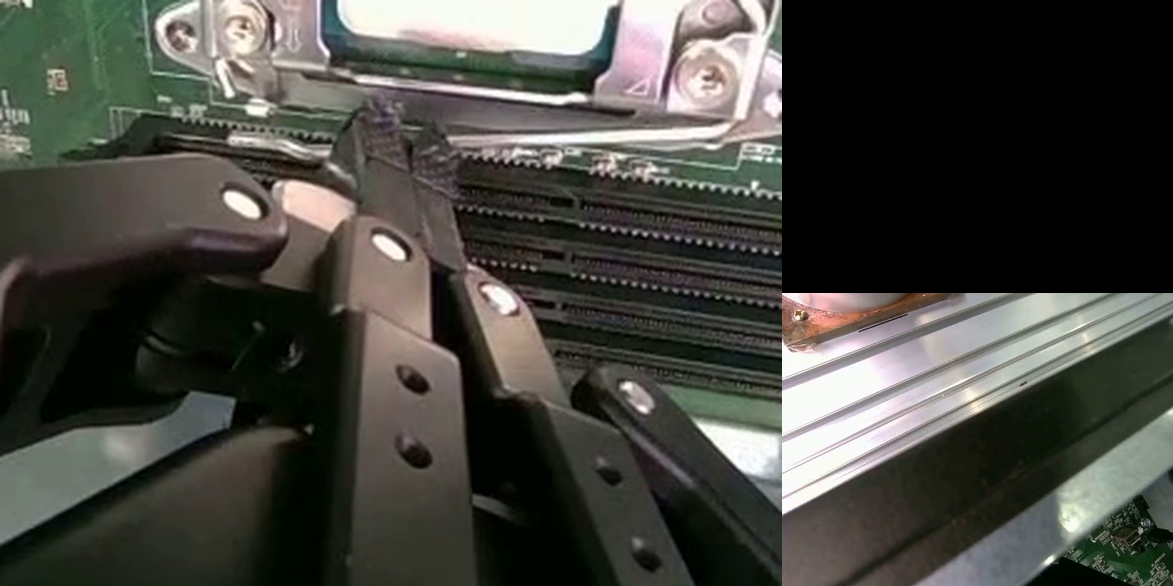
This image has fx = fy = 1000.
The extra depth of pixel column 295, row 252 over pixel column 23, row 180 is 2.3 centimetres.
The depth at pixel column 446, row 168 is 14.7 centimetres.
From pixel column 295, row 252 to pixel column 23, row 180 it is 3.4 centimetres.
Going straight from pixel column 446, row 168 to pixel column 622, row 327 covers 4.9 centimetres.
